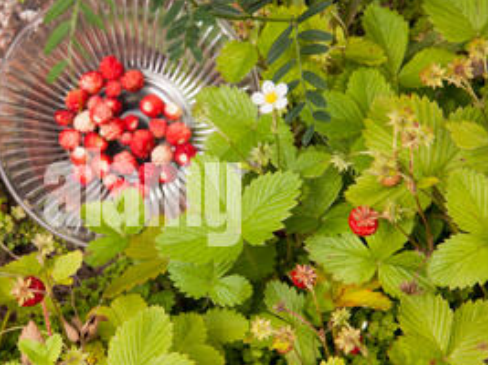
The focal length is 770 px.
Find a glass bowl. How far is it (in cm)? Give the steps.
Pixel: (42, 99)
Endpoints: (8, 188), (170, 4)
Apparent size = √((170 - 8)² + (188 - 4)²) = 245 px
Physical size ≈ 13.0 cm
Depth = focal length · physical size / apparent size = 770 · 13.0 / 245 = 40.9 cm
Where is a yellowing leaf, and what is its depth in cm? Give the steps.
Pixel: (362, 298)
Endpoints: (335, 296), (390, 302)
Apparent size = √((390 - 335)² + (302 - 296)²) = 55 px
Physical size ≈ 2.3 cm
Depth = focal length · physical size / apparent size = 770 · 2.3 / 55 = 32.2 cm
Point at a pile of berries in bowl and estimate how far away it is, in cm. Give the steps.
Pixel: (123, 130)
Endpoints: (72, 90), (176, 174)
Apparent size = √((176 - 72)² + (174 - 90)²) = 134 px
Physical size ≈ 7.0 cm
Depth = focal length · physical size / apparent size = 770 · 7.0 / 134 = 40.2 cm
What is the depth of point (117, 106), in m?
0.403
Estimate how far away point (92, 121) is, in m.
0.401
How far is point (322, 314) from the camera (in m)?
0.330
